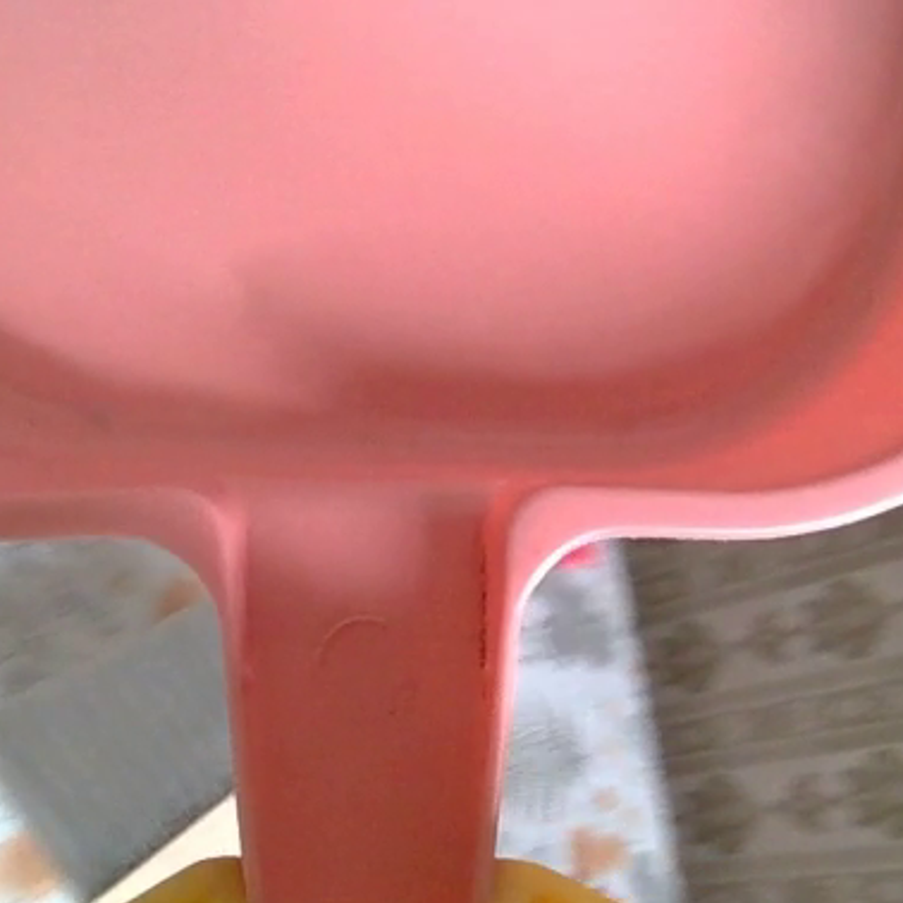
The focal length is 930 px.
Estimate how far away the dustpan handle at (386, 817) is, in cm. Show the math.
Real span: about 2.1 cm
Opposite edges: (242, 817), (493, 817)
Span in pixels = 493 - 242 = 251 px
Distance = focal length * real span / span in pixels = 930 * 2.1 / 251 = 7.8 cm
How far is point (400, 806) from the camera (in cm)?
7.8
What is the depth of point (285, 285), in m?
0.109
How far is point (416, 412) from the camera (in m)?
0.107
